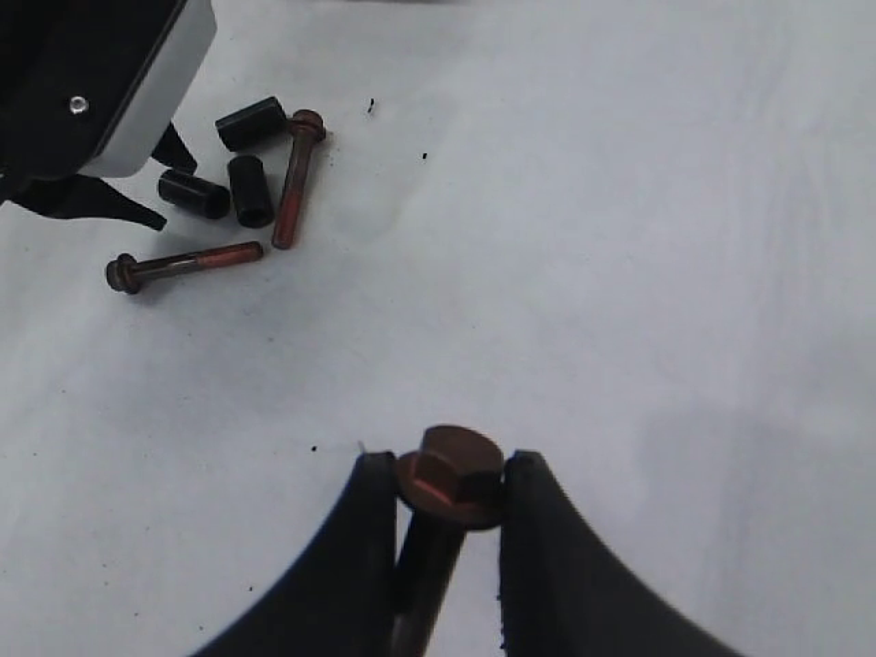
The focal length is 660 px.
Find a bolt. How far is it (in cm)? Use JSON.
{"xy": [126, 274], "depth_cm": 32.3}
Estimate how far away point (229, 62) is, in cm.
38.3
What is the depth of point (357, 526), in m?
0.085
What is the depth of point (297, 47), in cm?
37.6
